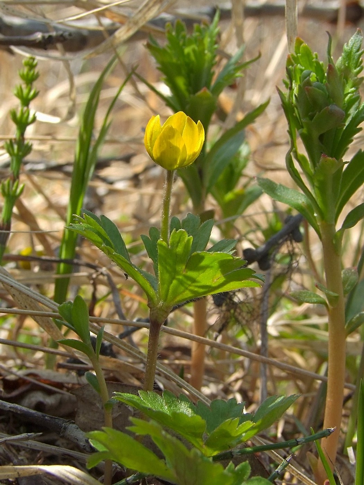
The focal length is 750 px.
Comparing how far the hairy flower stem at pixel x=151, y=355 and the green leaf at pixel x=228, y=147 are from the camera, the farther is the green leaf.
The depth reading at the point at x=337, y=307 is 221 mm.
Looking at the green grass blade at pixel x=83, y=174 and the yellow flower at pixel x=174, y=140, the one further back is the green grass blade.
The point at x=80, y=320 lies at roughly 199 mm from the camera.
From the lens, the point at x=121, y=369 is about 252 mm away.
